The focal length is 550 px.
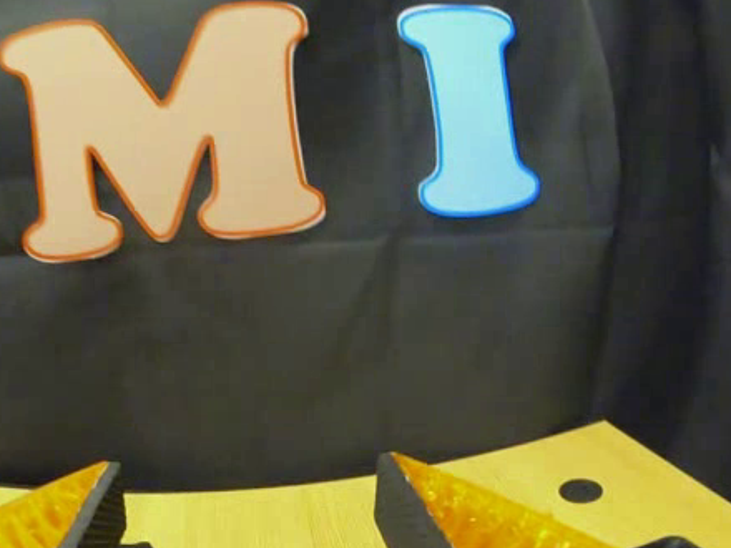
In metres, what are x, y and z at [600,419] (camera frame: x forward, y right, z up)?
(0.794, 0.389, -0.252)

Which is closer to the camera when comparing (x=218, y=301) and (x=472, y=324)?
(x=218, y=301)

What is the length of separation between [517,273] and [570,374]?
20.0 cm

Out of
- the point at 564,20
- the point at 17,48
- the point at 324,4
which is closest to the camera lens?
the point at 17,48

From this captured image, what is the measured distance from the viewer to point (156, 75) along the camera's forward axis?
542 mm

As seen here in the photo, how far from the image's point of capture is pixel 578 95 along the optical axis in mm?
677

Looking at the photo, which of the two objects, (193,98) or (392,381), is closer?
(193,98)

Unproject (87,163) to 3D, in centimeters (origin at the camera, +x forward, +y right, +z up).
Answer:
(54.2, -30.3, 14.4)

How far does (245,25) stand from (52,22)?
228mm

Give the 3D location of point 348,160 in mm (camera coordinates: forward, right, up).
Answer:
(629, -16, 151)

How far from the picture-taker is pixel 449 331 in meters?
0.693

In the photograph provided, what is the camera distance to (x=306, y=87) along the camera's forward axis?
1.962 ft

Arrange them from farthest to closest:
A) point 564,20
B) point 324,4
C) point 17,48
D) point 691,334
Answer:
1. point 691,334
2. point 564,20
3. point 324,4
4. point 17,48

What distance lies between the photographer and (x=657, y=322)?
0.780m

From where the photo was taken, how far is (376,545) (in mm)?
509

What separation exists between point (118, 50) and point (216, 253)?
0.290m

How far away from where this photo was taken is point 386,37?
2.009 ft

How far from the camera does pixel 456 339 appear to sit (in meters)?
0.697

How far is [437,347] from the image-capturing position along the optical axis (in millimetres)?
694

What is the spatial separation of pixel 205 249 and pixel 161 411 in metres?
0.236

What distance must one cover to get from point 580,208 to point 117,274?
59.9 centimetres

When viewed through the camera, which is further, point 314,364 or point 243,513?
point 314,364

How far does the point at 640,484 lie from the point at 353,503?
0.368 m
